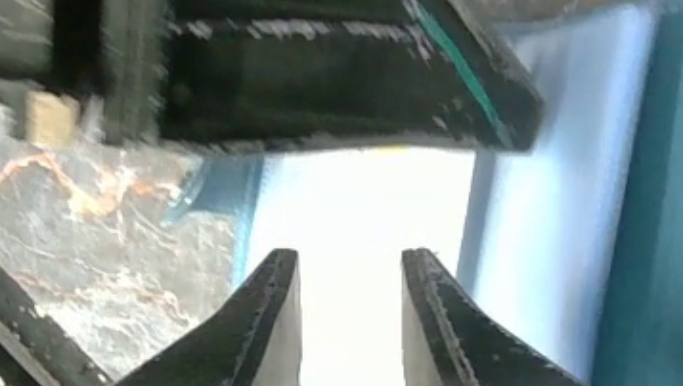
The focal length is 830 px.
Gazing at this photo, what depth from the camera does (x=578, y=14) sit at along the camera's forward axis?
7.63 inches

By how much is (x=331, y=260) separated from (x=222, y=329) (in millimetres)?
117

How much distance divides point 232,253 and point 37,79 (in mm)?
134

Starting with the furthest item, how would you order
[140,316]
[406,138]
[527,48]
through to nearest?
1. [140,316]
2. [527,48]
3. [406,138]

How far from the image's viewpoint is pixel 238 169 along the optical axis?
0.242m

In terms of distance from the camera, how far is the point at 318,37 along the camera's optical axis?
0.496 ft

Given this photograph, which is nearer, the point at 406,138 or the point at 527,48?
the point at 406,138

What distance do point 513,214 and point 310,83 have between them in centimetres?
6.2

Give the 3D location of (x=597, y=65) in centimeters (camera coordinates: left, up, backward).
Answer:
(-5.4, 2.7, -17.2)

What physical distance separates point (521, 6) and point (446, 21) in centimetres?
5.7

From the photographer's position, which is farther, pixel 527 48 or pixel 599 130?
pixel 527 48

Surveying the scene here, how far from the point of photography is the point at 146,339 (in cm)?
27.6

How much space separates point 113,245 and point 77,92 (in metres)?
0.163

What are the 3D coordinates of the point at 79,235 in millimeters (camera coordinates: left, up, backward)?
(94, -15, -299)

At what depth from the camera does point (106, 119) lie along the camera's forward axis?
140 millimetres

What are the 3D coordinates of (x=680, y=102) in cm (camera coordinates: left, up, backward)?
(-6.9, 1.9, -16.7)

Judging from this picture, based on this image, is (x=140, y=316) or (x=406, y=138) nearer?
(x=406, y=138)

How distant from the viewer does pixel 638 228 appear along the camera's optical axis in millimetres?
170

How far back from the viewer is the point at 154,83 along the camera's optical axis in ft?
0.451

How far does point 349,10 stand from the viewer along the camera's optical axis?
15.0cm

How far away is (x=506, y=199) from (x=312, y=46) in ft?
0.213

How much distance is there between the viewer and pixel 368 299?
0.706ft

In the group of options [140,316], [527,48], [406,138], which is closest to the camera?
[406,138]
